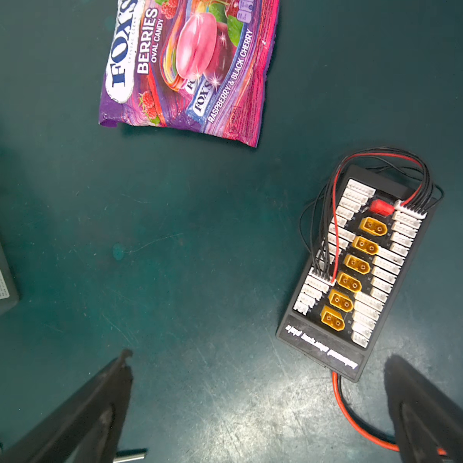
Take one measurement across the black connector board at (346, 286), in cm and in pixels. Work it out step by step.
Physical size: about 13.6 cm
Edges: (314, 359), (393, 181)
Size in the image = sqrt((393 - 314)^2 + (359 - 181)^2) = 195 px
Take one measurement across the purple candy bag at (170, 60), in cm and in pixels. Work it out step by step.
Physical size: about 14.0 cm
Edges: (110, 52), (265, 73)
Size in the image = sqrt((265 - 110)^2 + (73 - 52)^2) = 156 px
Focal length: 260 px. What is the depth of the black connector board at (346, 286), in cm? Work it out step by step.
Depth = focal length * physical size / size in the image = 260 * 13.6 / 195 = 18.1 cm
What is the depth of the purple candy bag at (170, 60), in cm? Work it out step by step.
Depth = focal length * physical size / size in the image = 260 * 14.0 / 156 = 23.3 cm
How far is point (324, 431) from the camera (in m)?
0.208
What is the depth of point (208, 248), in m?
0.234
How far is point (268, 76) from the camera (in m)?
0.233
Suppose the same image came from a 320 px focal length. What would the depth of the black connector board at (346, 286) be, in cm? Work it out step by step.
Depth = focal length * physical size / size in the image = 320 * 13.6 / 195 = 22.3 cm
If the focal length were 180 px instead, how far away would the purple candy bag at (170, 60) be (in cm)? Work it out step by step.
Depth = focal length * physical size / size in the image = 180 * 14.0 / 156 = 16.2 cm
